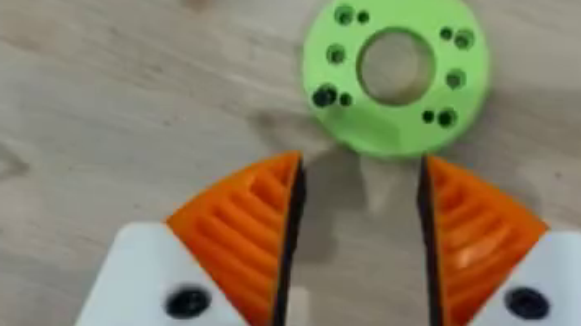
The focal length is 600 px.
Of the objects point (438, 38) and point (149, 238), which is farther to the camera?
point (438, 38)

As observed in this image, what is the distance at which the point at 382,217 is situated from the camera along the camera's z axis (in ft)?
0.749

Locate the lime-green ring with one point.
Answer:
(392, 66)

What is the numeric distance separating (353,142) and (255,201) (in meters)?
0.070

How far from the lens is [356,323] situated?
0.234 m

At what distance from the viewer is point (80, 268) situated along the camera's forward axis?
0.237 meters

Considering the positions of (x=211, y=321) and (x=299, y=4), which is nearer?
(x=211, y=321)

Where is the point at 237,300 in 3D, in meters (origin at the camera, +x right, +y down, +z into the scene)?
(-0.011, 0.028, 0.125)

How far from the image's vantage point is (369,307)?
0.763 feet

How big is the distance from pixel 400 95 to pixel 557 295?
117 millimetres

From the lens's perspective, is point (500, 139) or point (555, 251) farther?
point (500, 139)

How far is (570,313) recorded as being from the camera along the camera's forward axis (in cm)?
11.1

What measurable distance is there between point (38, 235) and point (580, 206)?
0.208 metres

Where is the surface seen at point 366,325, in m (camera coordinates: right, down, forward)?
(0.030, 0.064, 0.233)

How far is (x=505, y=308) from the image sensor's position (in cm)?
11.3

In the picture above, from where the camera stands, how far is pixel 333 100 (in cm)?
21.7

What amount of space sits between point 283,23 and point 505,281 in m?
0.140

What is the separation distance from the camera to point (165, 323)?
0.114 metres
